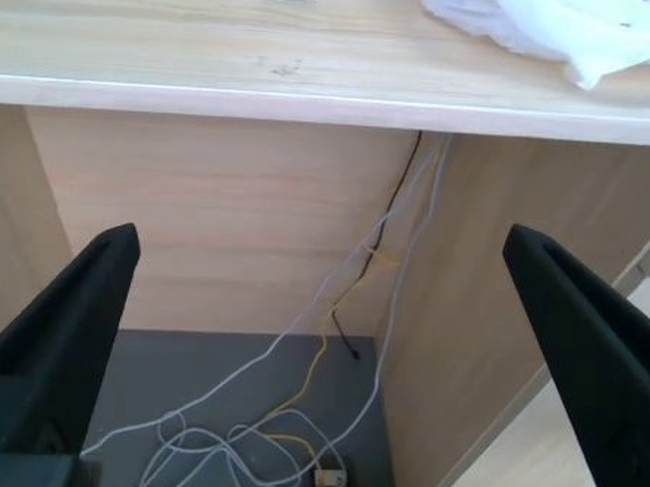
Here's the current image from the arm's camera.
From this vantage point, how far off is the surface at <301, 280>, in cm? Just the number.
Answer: 114.8
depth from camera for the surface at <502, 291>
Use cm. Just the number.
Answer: 66.9
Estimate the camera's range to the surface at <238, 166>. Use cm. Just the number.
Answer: 91.5
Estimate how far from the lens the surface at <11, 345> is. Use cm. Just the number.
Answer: 8.2
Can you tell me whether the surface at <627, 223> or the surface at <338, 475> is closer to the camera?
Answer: surface at <627, 223>
